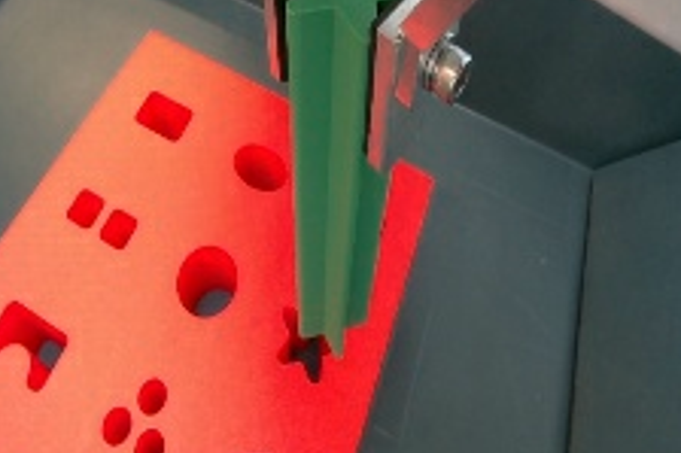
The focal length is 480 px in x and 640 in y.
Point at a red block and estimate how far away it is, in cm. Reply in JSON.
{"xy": [123, 354], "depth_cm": 26.3}
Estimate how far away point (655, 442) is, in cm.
26.9
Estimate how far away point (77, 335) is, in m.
0.265
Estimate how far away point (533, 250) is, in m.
0.368
